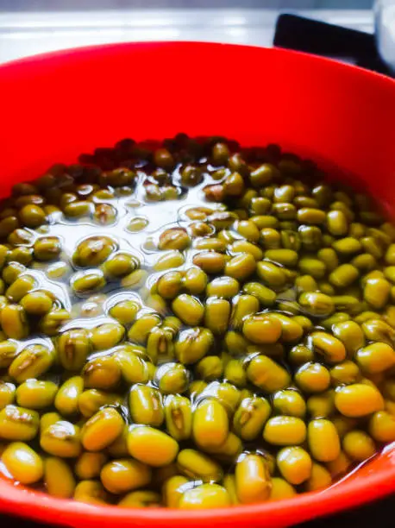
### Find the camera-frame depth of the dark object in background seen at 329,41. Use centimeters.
38.1

